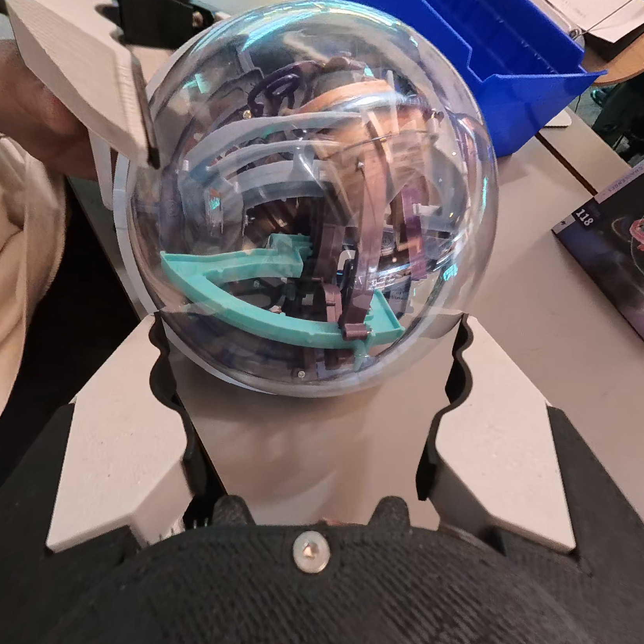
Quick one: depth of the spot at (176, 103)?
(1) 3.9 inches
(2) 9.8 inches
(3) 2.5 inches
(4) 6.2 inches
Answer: (1) 3.9 inches
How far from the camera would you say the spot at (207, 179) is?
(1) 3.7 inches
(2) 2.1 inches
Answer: (1) 3.7 inches
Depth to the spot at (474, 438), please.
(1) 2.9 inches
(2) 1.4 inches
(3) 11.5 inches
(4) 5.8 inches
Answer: (1) 2.9 inches
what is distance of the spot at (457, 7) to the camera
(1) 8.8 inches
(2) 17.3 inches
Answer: (2) 17.3 inches
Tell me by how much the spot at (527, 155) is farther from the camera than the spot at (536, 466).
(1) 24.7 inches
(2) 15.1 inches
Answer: (2) 15.1 inches
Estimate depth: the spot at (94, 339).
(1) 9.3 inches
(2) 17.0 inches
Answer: (1) 9.3 inches
